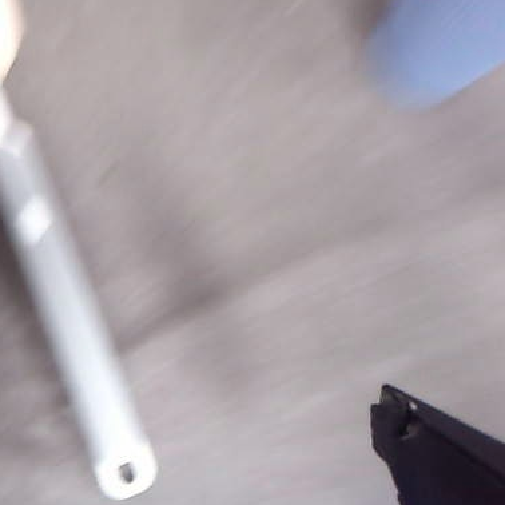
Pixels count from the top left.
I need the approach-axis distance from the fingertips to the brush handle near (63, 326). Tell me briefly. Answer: Around 141 mm to go.
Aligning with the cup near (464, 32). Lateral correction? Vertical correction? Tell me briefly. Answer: Move 130 mm right and 82 mm up.
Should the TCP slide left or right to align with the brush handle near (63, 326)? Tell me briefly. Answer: Hmm, left.
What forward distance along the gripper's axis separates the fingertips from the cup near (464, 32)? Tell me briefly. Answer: It's 192 mm.
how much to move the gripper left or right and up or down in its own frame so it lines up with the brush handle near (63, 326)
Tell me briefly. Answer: Move the gripper 50 mm left and 41 mm down.
